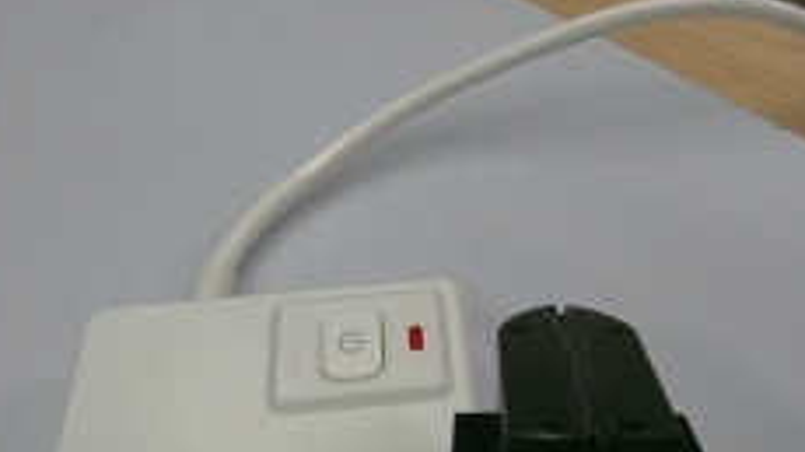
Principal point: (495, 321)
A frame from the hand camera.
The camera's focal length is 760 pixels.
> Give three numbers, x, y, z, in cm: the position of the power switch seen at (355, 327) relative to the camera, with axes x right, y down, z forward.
[-3.1, 0.1, 16.6]
